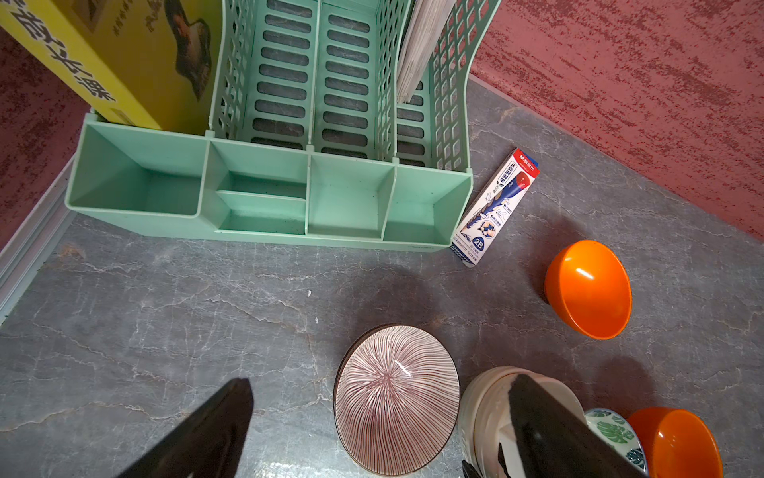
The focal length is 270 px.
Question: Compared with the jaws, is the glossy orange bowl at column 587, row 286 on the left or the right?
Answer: Relative to the gripper, the glossy orange bowl at column 587, row 286 is on the right.

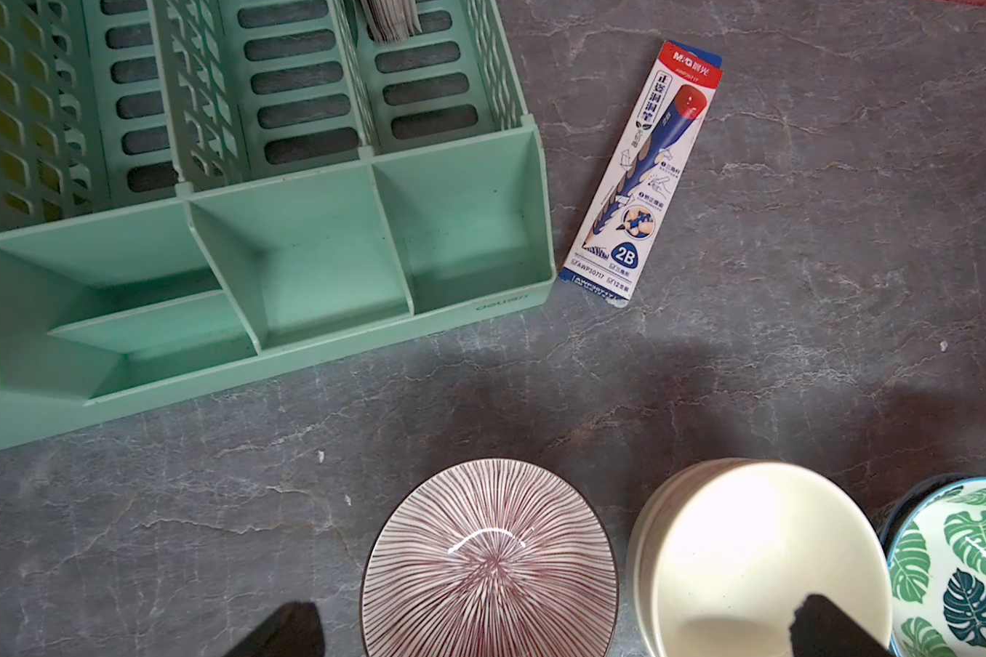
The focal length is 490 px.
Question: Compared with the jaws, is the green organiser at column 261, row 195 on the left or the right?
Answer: Relative to the gripper, the green organiser at column 261, row 195 is on the left.

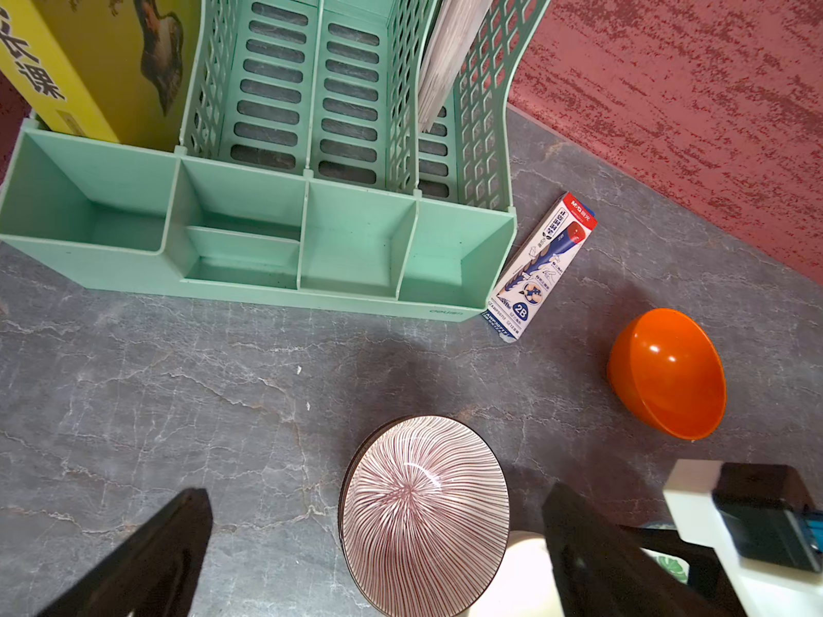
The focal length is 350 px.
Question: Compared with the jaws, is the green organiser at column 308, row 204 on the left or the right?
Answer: Relative to the gripper, the green organiser at column 308, row 204 is on the left.

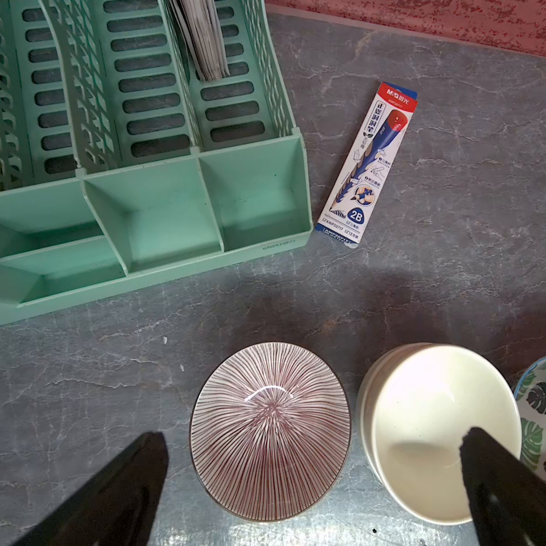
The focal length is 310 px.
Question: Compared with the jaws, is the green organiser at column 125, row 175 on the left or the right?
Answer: Relative to the gripper, the green organiser at column 125, row 175 is on the left.

